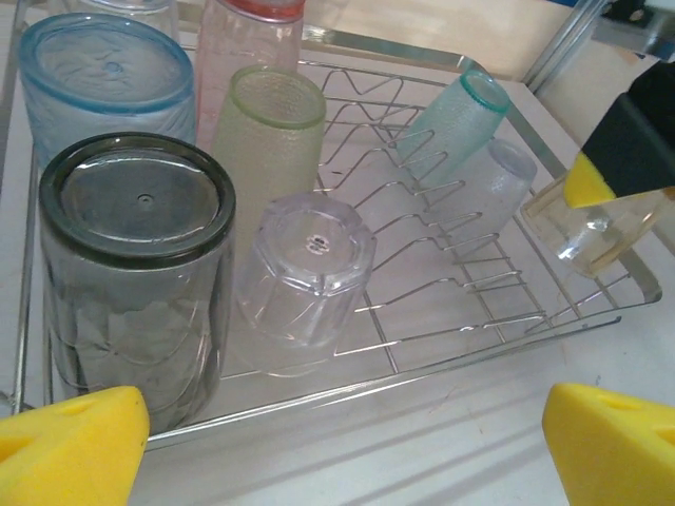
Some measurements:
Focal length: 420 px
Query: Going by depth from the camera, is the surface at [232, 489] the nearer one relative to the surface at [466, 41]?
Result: Yes.
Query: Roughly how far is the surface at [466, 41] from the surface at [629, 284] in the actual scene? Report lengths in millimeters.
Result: About 439 mm.
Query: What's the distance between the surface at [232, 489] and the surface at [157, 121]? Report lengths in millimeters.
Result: About 202 mm.
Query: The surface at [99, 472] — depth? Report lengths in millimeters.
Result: About 78 mm.
